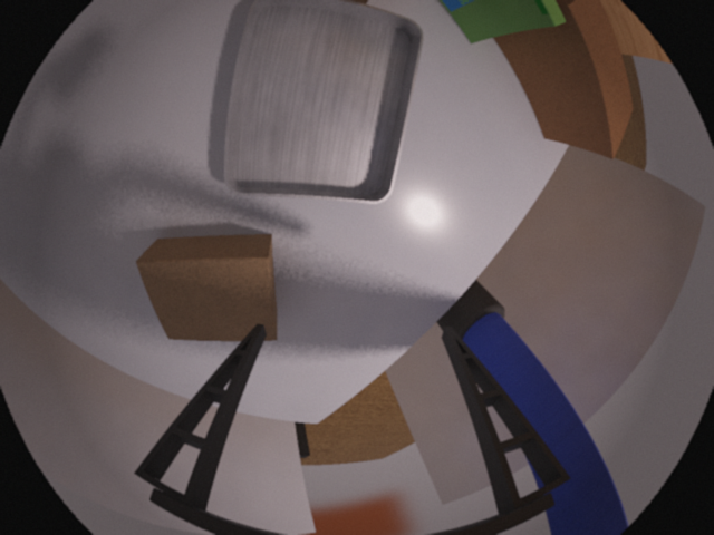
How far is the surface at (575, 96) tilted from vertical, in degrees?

0°

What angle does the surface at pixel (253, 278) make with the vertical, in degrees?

90°

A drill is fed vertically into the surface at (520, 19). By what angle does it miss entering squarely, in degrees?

90°

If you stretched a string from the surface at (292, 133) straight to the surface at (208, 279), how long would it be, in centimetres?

11 cm

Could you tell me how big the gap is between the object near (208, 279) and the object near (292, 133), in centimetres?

3 cm

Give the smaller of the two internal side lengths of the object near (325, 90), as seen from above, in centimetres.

10 cm

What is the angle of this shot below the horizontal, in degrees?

55°

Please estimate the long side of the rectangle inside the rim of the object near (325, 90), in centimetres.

13 cm

